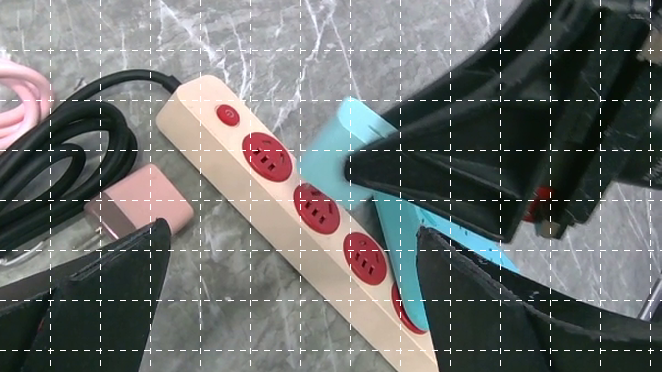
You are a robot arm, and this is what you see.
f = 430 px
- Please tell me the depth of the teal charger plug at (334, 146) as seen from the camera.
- around 0.206m
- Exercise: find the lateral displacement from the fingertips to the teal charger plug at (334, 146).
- 0.018m to the right
